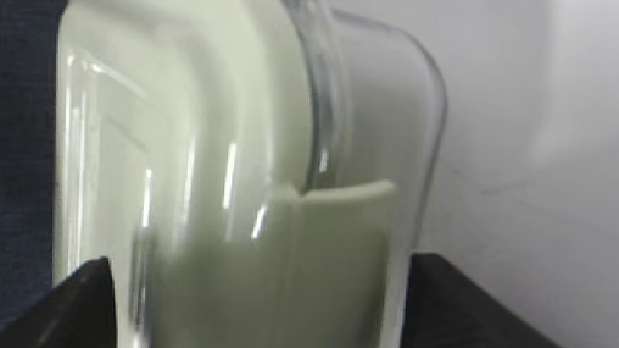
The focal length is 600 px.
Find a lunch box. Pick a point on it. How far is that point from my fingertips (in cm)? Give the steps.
Where the fingertips would meet: at (257, 293), depth: about 12.1 cm
Lunch box: at (189, 142), depth: about 10.1 cm
Forward = object depth - fingertip depth = 10.1 - 12.1 = -2.0 cm
Right of the fingertips: about -1.1 cm
Down from the fingertips: about -3.0 cm
Distance = sqrt(forward^2 + right^2 + down^2) = sqrt((-2.0)^2 + (-1.1)^2 + (-3.0)^2) = 3.8 cm
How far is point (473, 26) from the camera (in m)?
0.124
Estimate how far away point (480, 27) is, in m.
0.123
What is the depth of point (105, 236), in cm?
14.0
